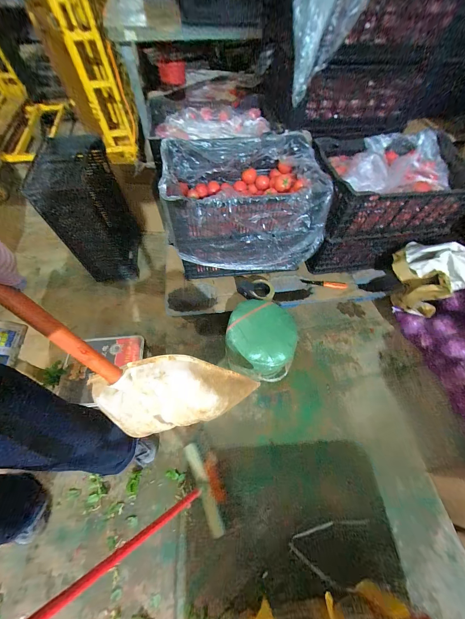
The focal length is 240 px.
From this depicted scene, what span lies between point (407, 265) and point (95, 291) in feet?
5.292

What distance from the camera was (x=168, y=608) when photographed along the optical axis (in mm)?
770

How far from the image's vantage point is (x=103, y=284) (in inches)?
55.42

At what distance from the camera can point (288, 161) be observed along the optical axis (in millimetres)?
1027

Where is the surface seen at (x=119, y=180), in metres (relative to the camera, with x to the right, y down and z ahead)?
(-0.663, -0.758, 1.397)

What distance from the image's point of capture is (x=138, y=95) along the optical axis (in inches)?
54.01

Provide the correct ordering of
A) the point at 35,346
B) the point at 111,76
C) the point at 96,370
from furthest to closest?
1. the point at 111,76
2. the point at 35,346
3. the point at 96,370

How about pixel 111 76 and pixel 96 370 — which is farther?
pixel 111 76

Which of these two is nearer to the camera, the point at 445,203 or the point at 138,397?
the point at 138,397

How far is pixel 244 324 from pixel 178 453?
0.589 m

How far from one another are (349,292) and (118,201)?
141.3 cm

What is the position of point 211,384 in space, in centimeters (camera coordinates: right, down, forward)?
(-5.5, 19.1, 60.7)

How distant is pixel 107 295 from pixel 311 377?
1.197 meters

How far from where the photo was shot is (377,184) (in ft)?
2.853

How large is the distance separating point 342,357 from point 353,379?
11.3 cm

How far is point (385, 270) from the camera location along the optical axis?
49.90 inches

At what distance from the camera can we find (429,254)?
1036mm

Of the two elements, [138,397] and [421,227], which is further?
[421,227]

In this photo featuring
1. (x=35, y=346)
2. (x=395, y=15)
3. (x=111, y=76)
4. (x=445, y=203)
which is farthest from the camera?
(x=111, y=76)

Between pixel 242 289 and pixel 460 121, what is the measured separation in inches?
48.12

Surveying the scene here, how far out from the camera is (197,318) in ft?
4.143

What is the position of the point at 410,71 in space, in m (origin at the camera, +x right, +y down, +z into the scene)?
(0.687, -0.920, 0.922)
